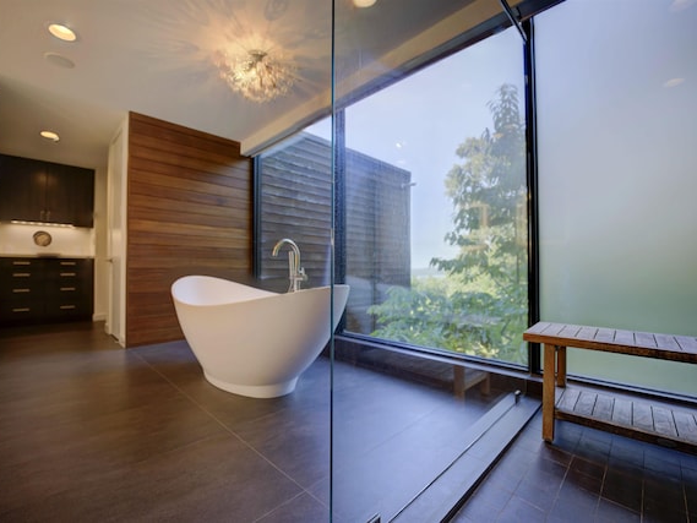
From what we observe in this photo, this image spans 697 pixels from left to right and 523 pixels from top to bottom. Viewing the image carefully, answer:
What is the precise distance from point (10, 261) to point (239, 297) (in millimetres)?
3361

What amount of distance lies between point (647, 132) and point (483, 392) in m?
1.62

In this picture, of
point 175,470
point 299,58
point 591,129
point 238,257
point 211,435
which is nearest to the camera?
point 175,470

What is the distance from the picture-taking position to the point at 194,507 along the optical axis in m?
1.01

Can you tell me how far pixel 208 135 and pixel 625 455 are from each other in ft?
13.9

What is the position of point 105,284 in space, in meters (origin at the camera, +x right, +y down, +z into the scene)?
(-3.59, 0.34, 4.41)

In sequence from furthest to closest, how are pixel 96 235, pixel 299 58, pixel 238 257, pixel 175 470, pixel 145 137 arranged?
pixel 96 235 > pixel 238 257 > pixel 145 137 > pixel 299 58 > pixel 175 470

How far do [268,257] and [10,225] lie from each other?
3848 millimetres

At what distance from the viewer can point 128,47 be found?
2113 mm

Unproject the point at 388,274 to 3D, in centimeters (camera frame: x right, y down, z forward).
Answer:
(18, 6, 144)

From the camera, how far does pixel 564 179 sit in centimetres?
197

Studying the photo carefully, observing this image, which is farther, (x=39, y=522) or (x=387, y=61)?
(x=387, y=61)

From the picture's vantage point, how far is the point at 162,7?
1818mm

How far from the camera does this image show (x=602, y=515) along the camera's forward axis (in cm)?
105

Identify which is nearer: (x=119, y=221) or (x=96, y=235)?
(x=119, y=221)

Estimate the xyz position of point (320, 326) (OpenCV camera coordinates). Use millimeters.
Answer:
(-168, 371, 1767)

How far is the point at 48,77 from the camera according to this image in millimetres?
2424

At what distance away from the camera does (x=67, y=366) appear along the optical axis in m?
2.40

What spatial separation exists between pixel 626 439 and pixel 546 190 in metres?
1.38

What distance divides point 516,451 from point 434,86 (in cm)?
186

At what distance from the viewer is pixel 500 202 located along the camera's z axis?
1.99 meters

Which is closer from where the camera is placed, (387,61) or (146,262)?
(387,61)

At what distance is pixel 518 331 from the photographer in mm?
2024
